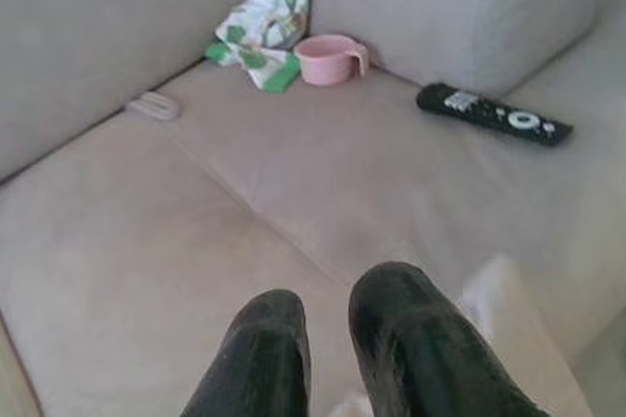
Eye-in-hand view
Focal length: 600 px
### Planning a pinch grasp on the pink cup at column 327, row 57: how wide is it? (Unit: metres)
0.084 m

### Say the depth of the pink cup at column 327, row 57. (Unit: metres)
0.746 m

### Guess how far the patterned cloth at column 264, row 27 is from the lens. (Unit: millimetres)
857 mm

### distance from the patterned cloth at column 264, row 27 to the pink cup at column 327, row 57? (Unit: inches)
6.2 in

